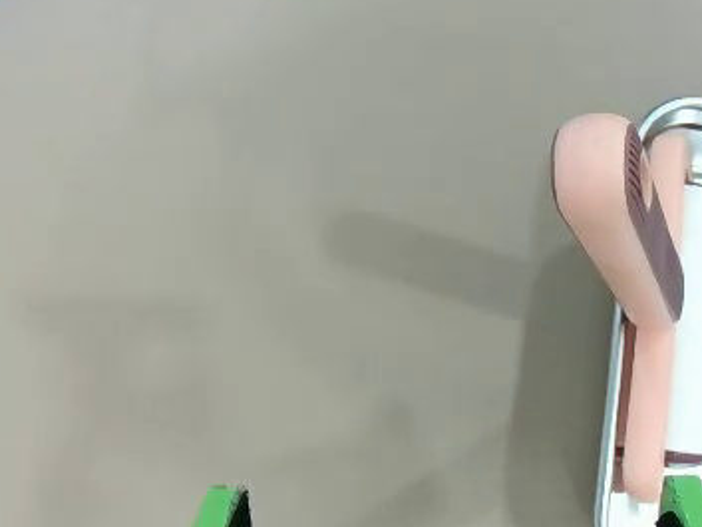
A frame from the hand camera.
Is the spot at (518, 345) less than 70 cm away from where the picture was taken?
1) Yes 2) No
1
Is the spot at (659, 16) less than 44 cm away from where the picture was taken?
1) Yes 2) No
1
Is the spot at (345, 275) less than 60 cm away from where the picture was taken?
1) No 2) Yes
2
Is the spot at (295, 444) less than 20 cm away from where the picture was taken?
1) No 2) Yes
1
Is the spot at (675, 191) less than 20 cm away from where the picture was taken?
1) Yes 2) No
2
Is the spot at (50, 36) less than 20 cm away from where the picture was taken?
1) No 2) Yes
1
